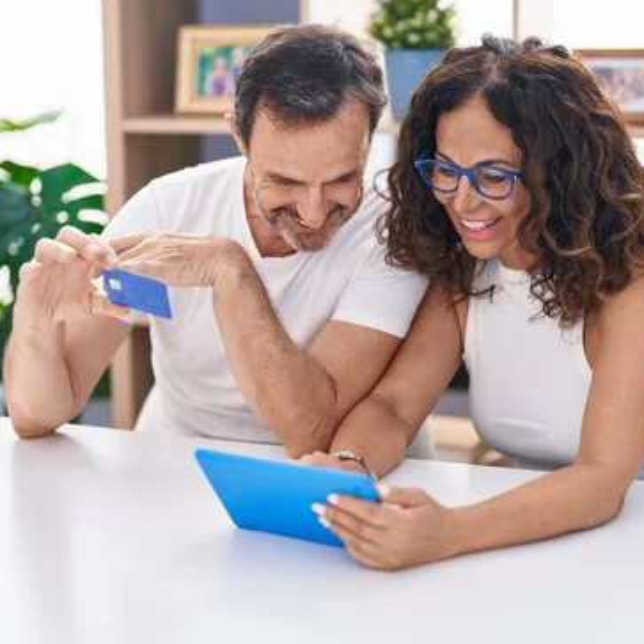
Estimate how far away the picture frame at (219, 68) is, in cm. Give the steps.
Edge pixels: (178, 29), (271, 29)
Physical size ≈ 21.3 cm
Apparent size = 271 − 178 = 93 px
Focal length ≈ 1210 px
Depth = focal length × physical size ÷ apparent size = 1210 × 21.3 ÷ 93 = 277.1 cm
